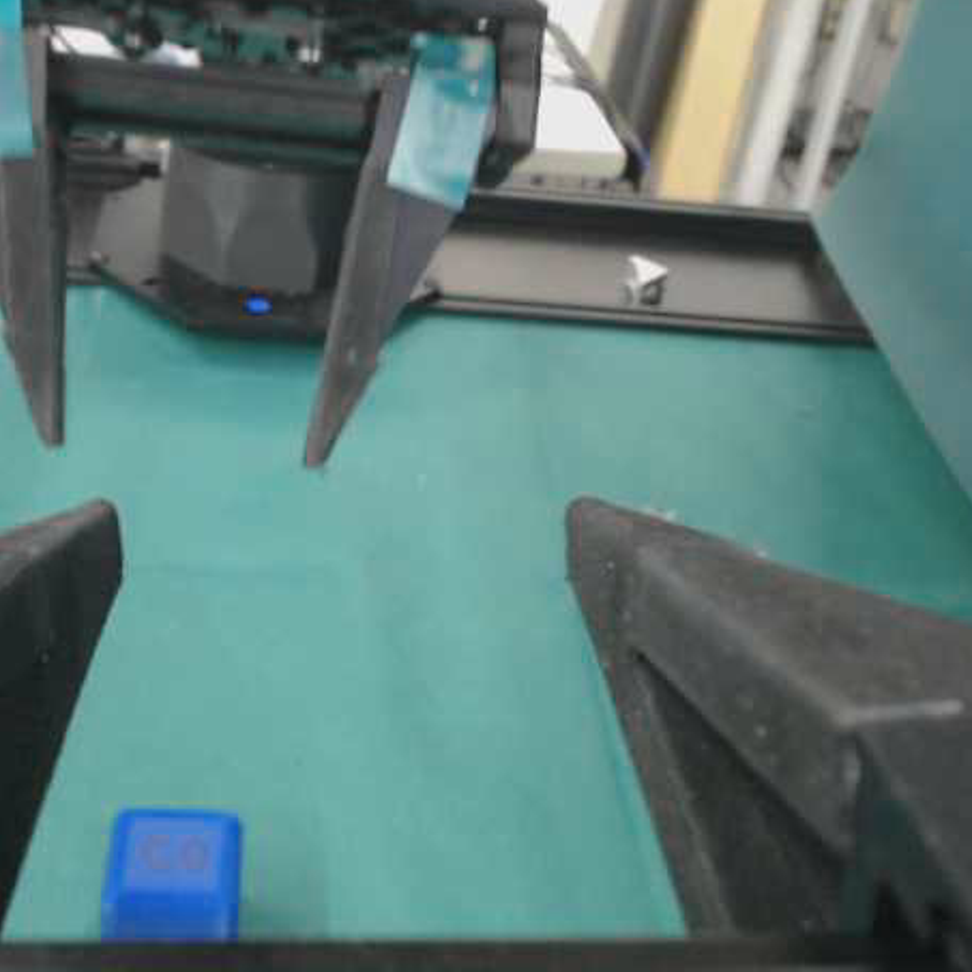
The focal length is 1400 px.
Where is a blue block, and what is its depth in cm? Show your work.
Location: (172, 870)
Endpoints: (106, 873), (239, 873)
Span in the image = 239 - 106 = 133 px
Real span ≈ 3.9 cm
Depth = focal length * real span / span in the image = 1400 * 3.9 / 133 = 41.1 cm
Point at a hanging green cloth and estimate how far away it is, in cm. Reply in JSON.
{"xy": [955, 224], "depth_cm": 73.6}
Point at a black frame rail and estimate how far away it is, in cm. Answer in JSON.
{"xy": [655, 295], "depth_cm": 81.6}
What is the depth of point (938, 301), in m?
0.744
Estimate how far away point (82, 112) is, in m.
0.271
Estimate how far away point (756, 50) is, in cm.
187.9
